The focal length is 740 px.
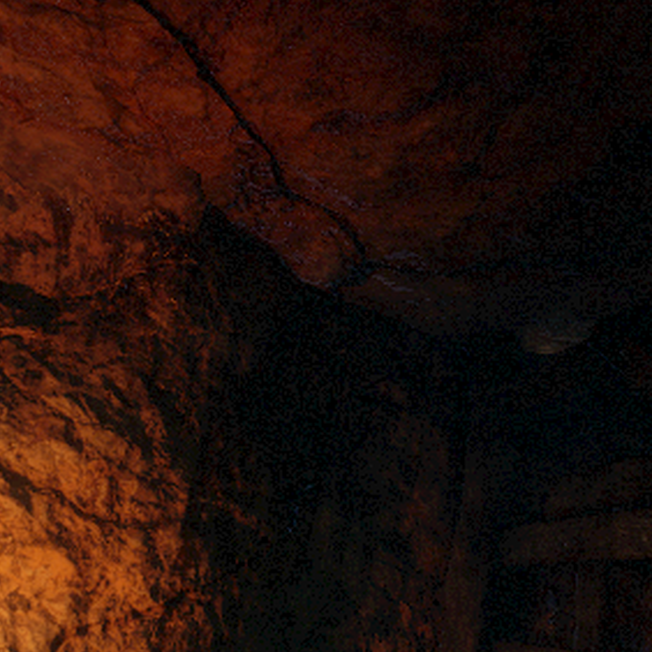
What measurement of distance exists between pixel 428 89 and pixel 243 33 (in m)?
0.84

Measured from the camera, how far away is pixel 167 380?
490cm

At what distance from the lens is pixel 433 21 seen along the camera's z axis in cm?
285

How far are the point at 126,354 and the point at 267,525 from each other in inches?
57.5

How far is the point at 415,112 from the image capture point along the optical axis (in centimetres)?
341

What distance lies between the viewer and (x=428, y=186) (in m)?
3.86

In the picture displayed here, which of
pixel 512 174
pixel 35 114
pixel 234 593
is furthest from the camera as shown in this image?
pixel 234 593

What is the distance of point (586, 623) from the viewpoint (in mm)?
4018

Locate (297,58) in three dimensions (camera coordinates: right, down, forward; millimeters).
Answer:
(-121, -1147, 3169)

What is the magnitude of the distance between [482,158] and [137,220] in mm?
2286

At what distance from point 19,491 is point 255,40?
3.08 m

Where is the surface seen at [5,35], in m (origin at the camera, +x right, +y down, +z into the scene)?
(-1.45, -1.32, 3.40)

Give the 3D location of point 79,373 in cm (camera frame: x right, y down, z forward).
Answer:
(-155, 30, 472)

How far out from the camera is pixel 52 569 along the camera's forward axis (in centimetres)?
451

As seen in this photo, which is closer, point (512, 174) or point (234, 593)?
point (512, 174)

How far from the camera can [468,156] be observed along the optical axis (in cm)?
357

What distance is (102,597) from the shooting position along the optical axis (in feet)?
14.8

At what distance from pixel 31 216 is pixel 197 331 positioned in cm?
132

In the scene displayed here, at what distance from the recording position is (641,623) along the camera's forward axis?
13.0 ft

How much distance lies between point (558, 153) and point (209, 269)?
2.29 metres

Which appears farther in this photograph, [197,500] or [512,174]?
[197,500]

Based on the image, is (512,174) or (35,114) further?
(35,114)

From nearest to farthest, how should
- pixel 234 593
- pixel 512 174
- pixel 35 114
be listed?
pixel 512 174 < pixel 35 114 < pixel 234 593
